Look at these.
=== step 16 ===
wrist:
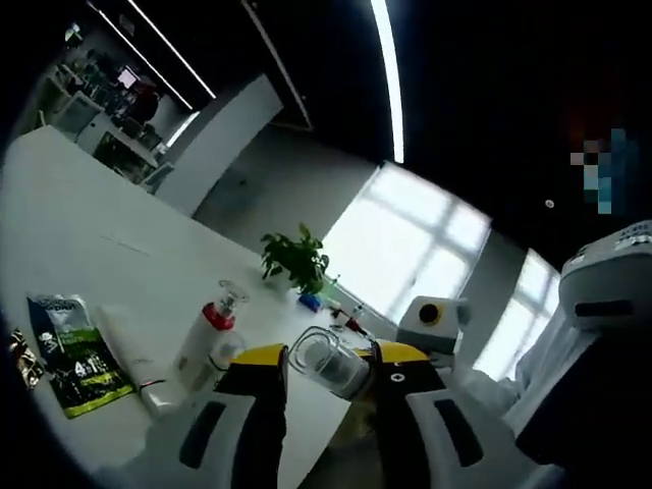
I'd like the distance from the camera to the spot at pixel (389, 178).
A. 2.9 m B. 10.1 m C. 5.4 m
A. 2.9 m
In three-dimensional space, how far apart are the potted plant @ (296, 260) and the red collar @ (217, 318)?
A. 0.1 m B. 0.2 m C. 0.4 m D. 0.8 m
D. 0.8 m
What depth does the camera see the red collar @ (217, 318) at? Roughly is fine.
0.2 m
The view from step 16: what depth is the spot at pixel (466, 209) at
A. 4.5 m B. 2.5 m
B. 2.5 m
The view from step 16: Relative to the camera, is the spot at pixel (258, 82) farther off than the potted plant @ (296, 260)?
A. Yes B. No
A. Yes
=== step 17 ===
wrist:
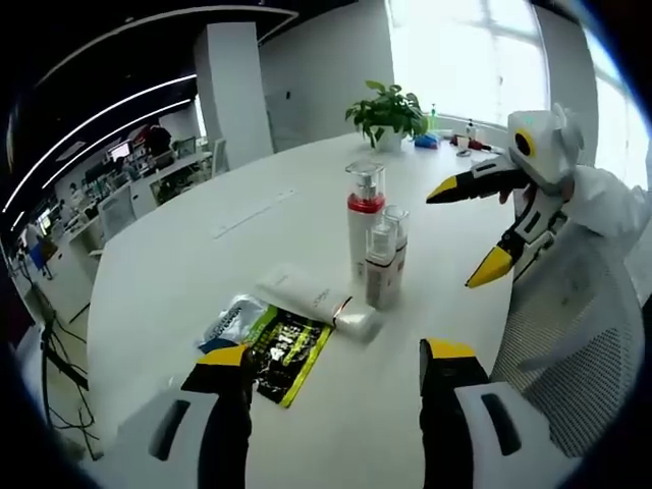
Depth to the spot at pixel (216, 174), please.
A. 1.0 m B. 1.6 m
B. 1.6 m
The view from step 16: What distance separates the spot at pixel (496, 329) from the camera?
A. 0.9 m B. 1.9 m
B. 1.9 m
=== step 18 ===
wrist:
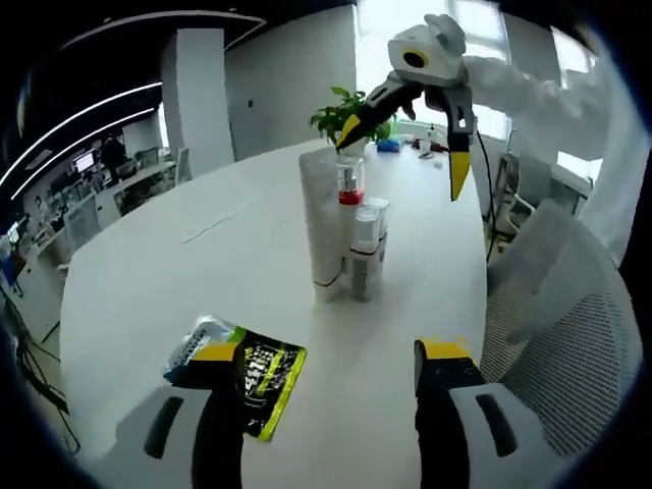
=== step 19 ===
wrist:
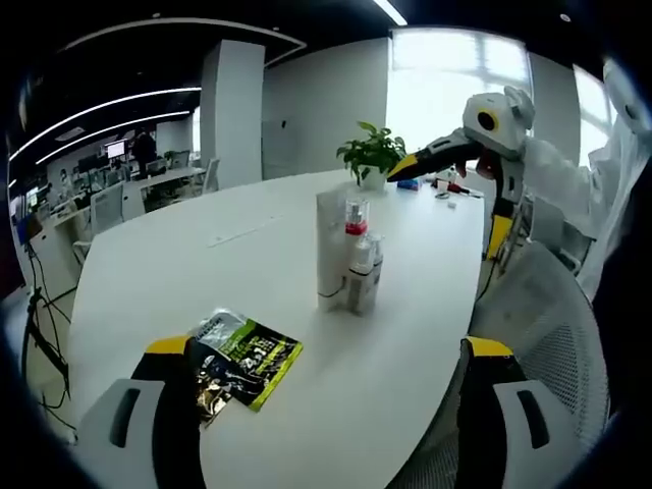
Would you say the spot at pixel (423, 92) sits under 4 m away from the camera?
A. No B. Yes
B. Yes
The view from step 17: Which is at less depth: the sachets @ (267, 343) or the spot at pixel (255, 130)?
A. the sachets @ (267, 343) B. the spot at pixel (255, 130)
A. the sachets @ (267, 343)
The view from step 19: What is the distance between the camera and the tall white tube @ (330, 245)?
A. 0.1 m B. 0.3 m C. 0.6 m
B. 0.3 m
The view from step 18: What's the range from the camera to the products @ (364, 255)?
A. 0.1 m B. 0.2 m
B. 0.2 m
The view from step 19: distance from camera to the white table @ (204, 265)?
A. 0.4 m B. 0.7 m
A. 0.4 m
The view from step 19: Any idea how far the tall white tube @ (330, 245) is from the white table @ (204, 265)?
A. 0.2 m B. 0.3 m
B. 0.3 m
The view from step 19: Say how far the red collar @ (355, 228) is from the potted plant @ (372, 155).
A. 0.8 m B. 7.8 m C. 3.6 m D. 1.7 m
A. 0.8 m
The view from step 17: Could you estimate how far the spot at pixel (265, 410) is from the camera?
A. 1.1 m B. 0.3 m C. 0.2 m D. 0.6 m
C. 0.2 m
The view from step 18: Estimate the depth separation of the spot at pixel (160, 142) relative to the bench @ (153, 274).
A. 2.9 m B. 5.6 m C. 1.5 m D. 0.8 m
A. 2.9 m
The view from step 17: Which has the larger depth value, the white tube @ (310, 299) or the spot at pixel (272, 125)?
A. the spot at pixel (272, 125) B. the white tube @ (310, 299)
A. the spot at pixel (272, 125)
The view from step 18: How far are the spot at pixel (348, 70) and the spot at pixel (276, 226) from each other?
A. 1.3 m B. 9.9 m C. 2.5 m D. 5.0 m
C. 2.5 m
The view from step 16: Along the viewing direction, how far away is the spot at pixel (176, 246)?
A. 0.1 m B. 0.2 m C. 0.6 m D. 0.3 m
C. 0.6 m
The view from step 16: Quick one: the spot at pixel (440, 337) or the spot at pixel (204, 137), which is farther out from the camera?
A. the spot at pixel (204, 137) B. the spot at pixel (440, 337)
A. the spot at pixel (204, 137)
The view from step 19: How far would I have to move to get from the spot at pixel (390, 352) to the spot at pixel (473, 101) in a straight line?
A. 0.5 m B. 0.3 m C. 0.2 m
B. 0.3 m
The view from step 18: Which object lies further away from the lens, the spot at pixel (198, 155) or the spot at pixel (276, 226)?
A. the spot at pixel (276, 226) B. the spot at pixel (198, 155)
B. the spot at pixel (198, 155)
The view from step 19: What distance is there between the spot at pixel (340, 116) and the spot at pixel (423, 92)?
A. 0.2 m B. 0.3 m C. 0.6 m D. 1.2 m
D. 1.2 m
